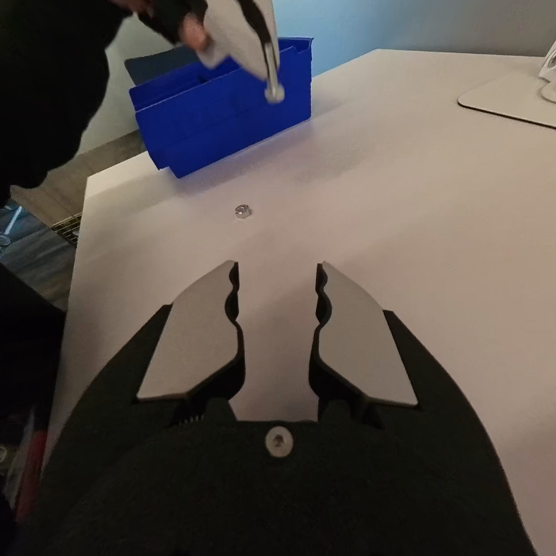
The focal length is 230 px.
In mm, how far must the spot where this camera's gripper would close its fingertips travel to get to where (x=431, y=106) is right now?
387

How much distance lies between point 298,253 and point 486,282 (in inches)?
5.79

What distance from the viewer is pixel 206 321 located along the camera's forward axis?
0.082 metres

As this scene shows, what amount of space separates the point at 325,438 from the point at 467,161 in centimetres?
32.5

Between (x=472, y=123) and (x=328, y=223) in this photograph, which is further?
(x=472, y=123)

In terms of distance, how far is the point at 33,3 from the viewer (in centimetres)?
19.3

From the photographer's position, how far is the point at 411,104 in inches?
14.13

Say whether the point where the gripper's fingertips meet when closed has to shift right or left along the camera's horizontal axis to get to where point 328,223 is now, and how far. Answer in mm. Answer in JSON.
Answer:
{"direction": "right", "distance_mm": 54}

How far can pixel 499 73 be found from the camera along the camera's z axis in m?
0.353

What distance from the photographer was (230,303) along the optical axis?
99 mm

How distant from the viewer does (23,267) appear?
1811 millimetres

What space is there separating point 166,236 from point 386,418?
30.9 centimetres

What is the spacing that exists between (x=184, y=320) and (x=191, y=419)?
0.031 meters

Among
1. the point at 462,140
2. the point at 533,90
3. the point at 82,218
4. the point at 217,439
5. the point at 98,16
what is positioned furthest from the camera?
the point at 82,218

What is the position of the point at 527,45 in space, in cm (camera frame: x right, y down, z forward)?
(40.1, -37.3, 37.5)

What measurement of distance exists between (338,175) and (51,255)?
94.11 inches

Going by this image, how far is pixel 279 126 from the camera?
0.404 m

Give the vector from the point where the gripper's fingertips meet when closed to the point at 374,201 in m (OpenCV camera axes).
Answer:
(0.104, -0.070, 0.105)

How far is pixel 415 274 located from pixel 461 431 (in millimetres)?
154

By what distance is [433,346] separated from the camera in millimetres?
154

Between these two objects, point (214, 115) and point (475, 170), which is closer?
point (475, 170)

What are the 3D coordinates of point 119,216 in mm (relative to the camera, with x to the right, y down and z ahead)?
(-243, -94, 358)

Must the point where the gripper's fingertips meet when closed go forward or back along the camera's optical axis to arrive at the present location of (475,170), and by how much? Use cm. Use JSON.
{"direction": "forward", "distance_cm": 9.9}

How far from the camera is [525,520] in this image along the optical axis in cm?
10.4

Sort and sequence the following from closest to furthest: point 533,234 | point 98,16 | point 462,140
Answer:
point 533,234 < point 98,16 < point 462,140

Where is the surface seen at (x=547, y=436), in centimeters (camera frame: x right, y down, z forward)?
(13.6, 8.0, 11.7)
